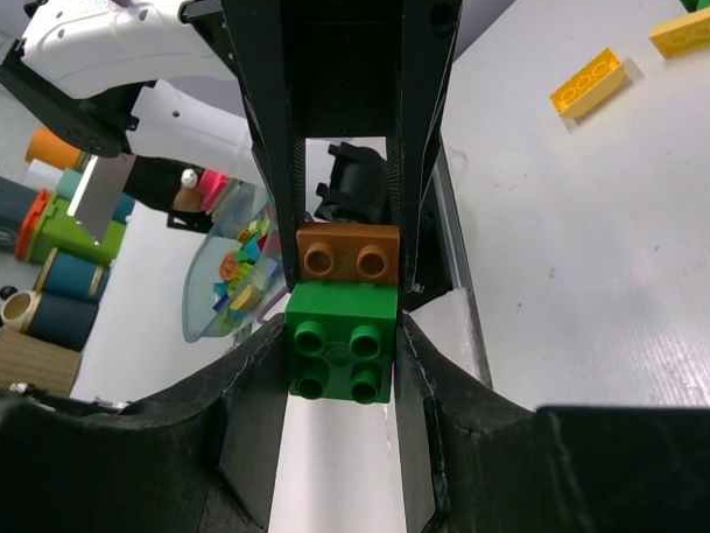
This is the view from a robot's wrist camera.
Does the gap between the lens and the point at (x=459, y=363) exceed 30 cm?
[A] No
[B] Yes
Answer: B
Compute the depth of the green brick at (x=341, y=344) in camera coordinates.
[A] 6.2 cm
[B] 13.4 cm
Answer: B
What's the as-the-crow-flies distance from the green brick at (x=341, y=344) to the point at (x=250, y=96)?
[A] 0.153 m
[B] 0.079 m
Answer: B
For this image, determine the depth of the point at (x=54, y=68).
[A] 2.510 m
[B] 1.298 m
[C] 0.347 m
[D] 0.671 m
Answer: C
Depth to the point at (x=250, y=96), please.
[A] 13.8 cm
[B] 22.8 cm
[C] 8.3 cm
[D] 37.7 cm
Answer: A
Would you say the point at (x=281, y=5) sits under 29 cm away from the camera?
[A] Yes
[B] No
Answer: A
